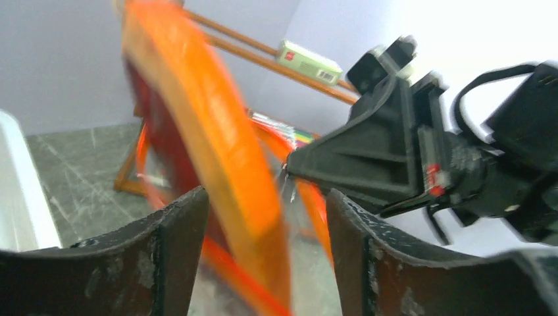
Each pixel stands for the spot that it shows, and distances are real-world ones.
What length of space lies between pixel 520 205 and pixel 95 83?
2.169 feet

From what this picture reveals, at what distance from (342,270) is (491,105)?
68.5 cm

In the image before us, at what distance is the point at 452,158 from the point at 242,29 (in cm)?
67.4

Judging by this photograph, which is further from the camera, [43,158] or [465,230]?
[465,230]

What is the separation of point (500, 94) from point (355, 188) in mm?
625

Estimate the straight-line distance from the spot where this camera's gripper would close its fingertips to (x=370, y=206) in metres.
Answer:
0.080

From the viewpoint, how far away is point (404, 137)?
18.8cm

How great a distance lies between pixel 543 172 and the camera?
21.5 cm

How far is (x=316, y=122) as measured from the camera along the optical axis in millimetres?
881

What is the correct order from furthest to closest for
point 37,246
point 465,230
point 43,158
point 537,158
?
point 465,230, point 43,158, point 37,246, point 537,158

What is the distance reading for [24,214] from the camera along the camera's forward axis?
284 millimetres

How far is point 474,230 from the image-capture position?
69.8 centimetres

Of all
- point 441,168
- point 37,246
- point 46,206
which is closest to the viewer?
point 441,168

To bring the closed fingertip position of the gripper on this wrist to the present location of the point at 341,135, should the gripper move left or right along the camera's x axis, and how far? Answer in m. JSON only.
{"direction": "right", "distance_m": 0.047}

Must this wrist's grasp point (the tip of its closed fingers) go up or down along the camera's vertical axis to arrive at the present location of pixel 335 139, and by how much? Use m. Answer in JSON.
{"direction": "up", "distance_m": 0.030}

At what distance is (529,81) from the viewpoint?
0.200m

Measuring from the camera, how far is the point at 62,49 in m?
0.468

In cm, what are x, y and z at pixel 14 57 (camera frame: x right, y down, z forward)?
(-40.4, -15.6, 43.0)

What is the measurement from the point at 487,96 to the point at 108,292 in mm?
758

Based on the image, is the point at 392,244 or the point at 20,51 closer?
the point at 392,244

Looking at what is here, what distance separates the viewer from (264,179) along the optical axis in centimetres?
14.3

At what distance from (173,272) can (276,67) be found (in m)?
0.416

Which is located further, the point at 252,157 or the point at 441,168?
the point at 441,168

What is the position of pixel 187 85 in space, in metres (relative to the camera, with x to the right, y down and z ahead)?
(-0.042, -0.034, 0.132)

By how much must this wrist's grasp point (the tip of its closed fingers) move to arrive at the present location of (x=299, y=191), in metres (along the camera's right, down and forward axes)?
(0.019, 0.002, 0.029)

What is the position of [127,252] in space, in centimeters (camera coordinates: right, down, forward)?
(-3.8, 2.3, 7.1)

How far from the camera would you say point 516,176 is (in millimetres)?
218
